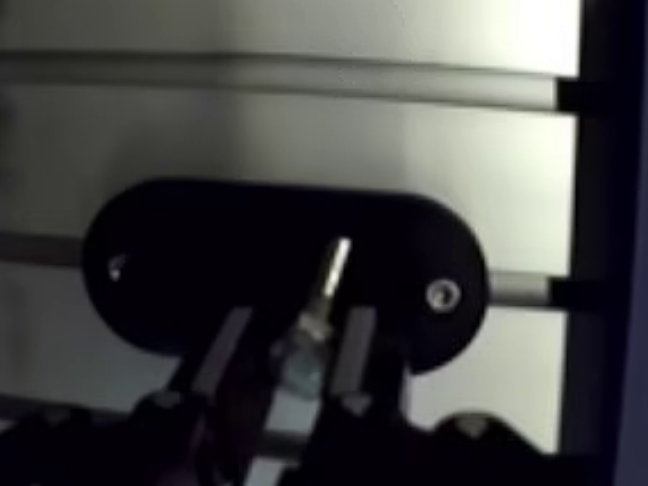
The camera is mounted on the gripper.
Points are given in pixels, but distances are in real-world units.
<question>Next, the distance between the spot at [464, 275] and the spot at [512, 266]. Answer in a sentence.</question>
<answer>They're about 1.5 cm apart.</answer>
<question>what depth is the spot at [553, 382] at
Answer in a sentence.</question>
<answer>Its depth is about 21.9 cm.</answer>
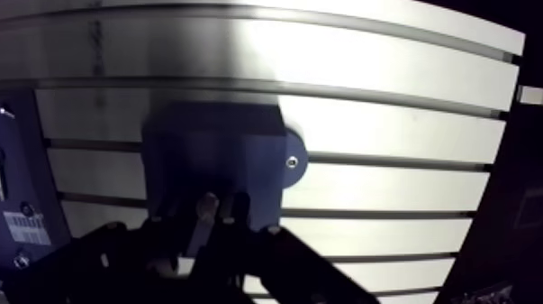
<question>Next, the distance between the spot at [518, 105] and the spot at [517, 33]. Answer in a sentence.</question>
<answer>They're about 138.6 cm apart.</answer>
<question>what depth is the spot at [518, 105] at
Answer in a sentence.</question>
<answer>Its depth is about 125.4 cm.</answer>
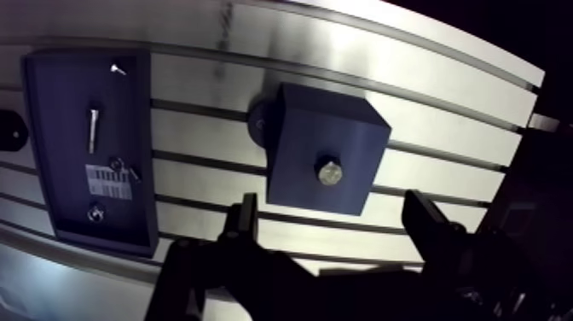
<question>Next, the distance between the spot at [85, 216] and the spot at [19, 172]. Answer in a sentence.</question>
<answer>They're about 10.6 cm apart.</answer>
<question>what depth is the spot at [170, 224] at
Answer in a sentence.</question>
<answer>Its depth is about 33.6 cm.</answer>
